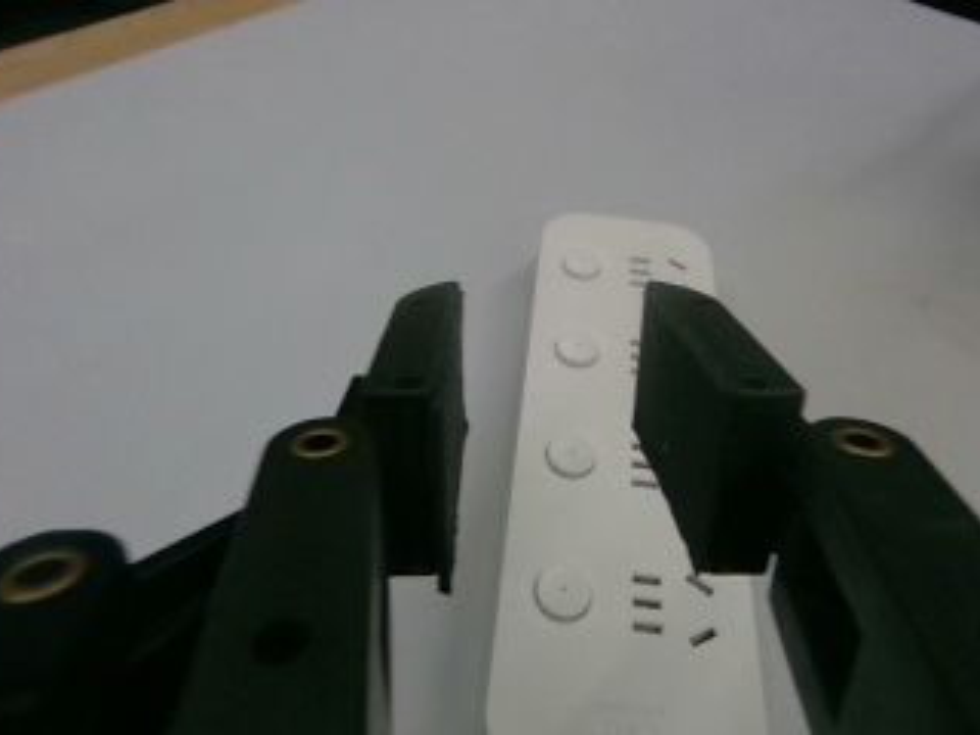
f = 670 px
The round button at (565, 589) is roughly 1.5 cm across.
